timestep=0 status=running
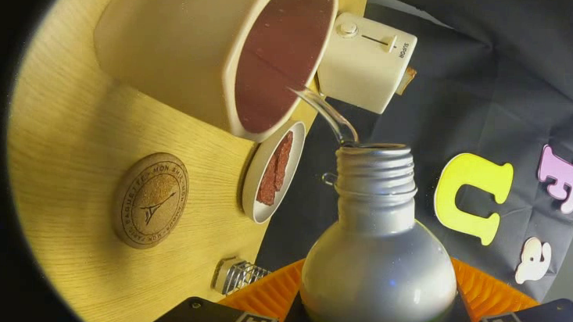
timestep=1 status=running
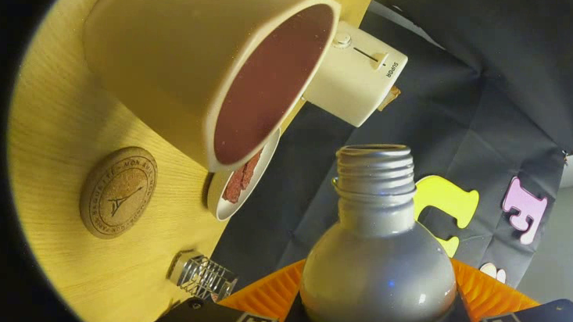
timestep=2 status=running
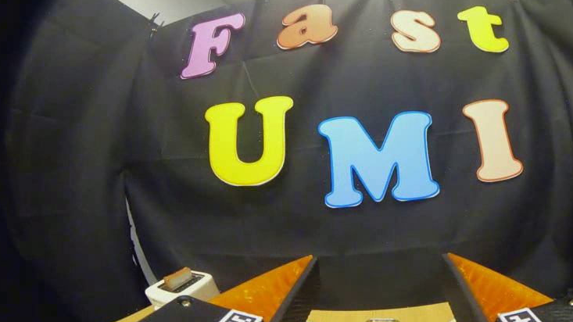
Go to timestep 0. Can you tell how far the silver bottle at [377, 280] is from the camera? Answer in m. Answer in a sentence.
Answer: The depth is 0.072 metres.
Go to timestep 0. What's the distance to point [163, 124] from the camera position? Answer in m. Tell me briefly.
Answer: Maybe 0.157 metres.
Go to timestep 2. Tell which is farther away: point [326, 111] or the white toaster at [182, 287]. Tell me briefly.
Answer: Farther: point [326, 111]
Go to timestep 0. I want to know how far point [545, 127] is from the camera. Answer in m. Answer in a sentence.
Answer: Point [545, 127] sits about 0.578 metres away.
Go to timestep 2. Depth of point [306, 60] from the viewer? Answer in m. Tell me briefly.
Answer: About 0.732 metres from the camera.
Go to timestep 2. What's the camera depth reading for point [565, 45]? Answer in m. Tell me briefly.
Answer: Roughly 0.382 metres from the viewpoint.
